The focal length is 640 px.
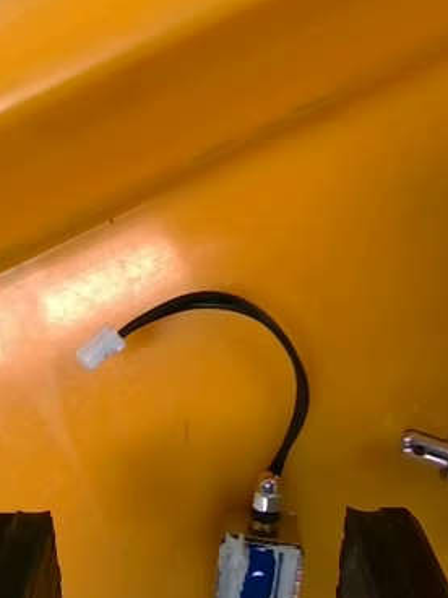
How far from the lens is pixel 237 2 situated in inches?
2.95

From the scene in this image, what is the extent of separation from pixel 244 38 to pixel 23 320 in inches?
3.32

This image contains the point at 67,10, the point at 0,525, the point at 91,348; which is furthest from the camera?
the point at 91,348

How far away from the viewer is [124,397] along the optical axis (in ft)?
0.461

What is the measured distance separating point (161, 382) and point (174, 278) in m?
0.023

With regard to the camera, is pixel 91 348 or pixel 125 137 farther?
pixel 91 348

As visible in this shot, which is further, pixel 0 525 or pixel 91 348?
pixel 91 348

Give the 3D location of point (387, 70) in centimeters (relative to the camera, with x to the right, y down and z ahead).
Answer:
(3.3, -4.6, 12.6)

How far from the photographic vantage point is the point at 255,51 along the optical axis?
3.51 inches

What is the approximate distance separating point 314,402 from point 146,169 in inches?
2.37

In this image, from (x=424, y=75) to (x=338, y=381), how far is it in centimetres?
6.8

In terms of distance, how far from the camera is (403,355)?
0.137 metres

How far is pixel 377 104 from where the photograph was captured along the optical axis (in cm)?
13.5

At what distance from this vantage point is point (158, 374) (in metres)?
0.140

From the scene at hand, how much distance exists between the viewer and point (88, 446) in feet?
0.464

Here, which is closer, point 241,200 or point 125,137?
point 125,137

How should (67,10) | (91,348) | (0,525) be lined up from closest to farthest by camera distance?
(67,10) < (0,525) < (91,348)

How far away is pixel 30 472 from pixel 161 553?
3.3 cm

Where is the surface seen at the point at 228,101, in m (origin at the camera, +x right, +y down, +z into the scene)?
(0.001, -0.033, 0.103)

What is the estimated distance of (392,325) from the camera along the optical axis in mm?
137

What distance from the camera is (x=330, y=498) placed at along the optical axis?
0.139m

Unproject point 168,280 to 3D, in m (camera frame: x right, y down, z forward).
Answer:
(-0.012, -0.004, 0.139)

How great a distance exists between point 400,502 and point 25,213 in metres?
0.096
